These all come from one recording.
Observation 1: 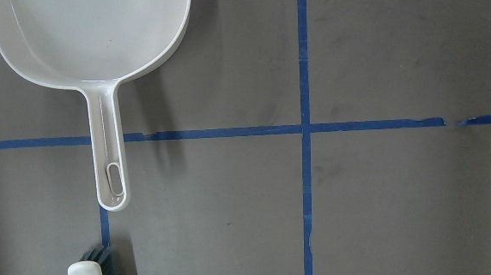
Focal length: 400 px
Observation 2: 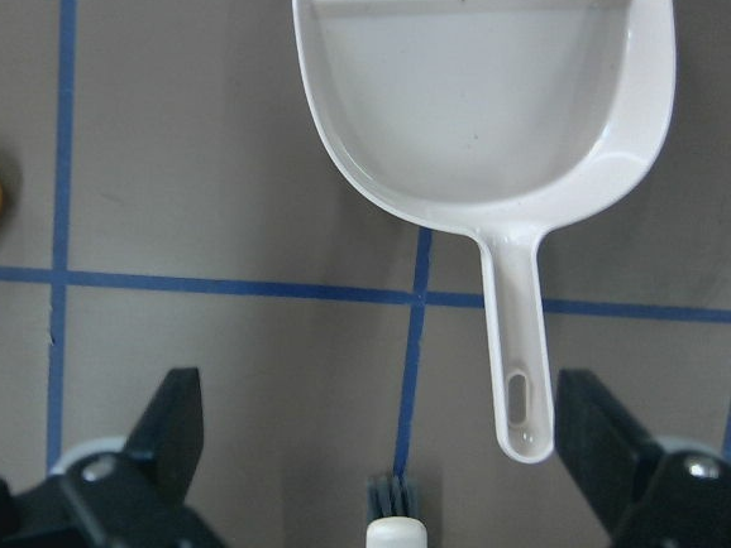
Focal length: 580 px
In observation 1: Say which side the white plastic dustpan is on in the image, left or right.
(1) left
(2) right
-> 1
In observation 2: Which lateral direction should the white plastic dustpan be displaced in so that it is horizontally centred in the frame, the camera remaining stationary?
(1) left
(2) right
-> 1
